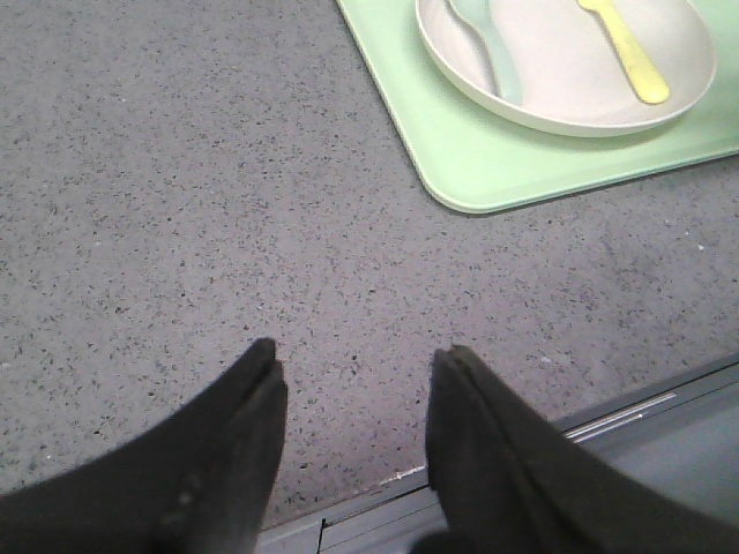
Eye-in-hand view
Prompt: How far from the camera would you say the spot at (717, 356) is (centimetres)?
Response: 31.9 cm

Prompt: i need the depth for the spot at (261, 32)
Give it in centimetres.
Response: 43.1 cm

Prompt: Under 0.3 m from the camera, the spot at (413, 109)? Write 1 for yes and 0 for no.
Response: 0

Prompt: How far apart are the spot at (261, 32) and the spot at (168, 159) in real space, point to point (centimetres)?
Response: 13.7 cm

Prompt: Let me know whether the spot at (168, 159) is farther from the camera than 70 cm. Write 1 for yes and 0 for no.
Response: 0

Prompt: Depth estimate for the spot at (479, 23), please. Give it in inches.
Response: 17.3 in

